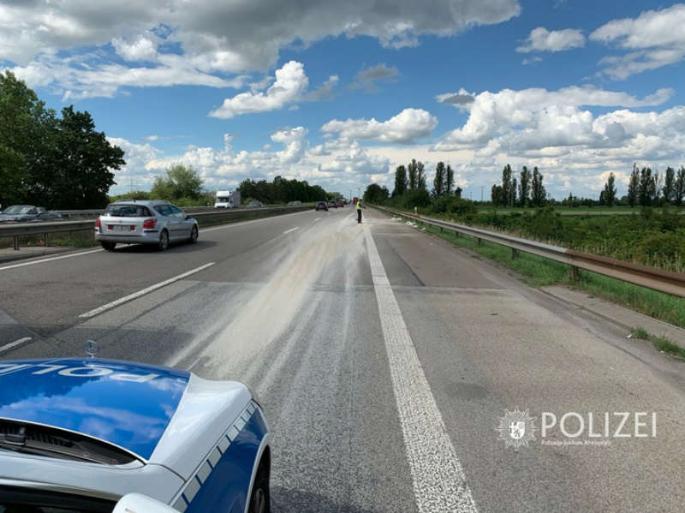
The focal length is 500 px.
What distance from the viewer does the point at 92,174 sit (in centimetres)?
6212

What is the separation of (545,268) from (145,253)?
11.3m

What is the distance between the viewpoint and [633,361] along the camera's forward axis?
18.4 feet

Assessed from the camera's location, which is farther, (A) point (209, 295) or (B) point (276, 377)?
(A) point (209, 295)

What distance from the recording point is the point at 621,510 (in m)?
2.84

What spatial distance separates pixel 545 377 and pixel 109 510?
4.52 metres

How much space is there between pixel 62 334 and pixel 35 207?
31003mm

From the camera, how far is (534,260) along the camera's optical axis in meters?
14.6

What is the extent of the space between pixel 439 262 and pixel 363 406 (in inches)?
417

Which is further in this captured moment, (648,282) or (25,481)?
(648,282)

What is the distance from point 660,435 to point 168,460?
3.76 metres

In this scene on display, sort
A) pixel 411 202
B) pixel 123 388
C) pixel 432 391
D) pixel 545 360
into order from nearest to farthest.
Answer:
pixel 123 388 → pixel 432 391 → pixel 545 360 → pixel 411 202

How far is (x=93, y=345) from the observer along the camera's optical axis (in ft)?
8.89

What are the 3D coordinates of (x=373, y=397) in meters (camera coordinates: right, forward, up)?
(0.27, 4.41, -1.24)

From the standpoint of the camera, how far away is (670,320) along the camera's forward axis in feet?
24.4

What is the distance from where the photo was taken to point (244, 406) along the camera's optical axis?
229 centimetres

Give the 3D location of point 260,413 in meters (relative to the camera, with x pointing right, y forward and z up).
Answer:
(-0.40, 2.47, -0.77)

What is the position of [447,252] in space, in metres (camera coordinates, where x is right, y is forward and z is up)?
(3.62, 17.39, 0.15)

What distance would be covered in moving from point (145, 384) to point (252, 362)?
3.17 m

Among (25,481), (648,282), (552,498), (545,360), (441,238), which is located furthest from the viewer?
(441,238)

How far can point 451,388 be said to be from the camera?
468 centimetres

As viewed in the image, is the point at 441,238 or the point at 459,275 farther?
the point at 441,238

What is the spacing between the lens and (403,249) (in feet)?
58.7
